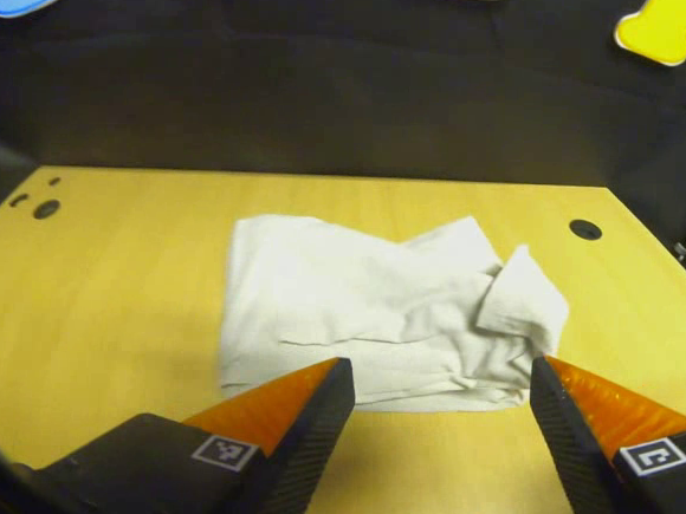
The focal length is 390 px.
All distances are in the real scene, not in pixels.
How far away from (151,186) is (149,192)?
0.69 inches

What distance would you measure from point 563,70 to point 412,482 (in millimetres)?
516

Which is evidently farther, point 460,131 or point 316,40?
point 460,131

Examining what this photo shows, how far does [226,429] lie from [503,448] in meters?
0.25

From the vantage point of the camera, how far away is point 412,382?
0.31m

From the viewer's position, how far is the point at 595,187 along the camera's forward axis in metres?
0.53

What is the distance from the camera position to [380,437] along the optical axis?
274 mm

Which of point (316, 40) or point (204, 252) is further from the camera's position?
point (204, 252)

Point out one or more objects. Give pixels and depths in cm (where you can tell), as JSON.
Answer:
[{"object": "wooden table", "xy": [105, 297]}, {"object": "white trousers", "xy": [383, 314], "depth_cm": 37.1}]

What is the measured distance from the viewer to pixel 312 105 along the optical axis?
1.438ft

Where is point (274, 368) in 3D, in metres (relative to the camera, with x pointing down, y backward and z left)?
(0.111, -0.321, 0.064)

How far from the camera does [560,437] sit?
92 millimetres

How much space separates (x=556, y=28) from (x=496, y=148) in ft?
0.69

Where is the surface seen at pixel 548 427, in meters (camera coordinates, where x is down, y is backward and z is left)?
(0.071, -0.106, -0.064)

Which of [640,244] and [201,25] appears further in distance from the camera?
[640,244]

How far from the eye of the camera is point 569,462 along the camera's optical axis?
0.08 metres

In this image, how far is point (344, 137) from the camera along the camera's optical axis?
19.10 inches

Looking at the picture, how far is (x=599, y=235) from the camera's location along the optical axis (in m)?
0.47
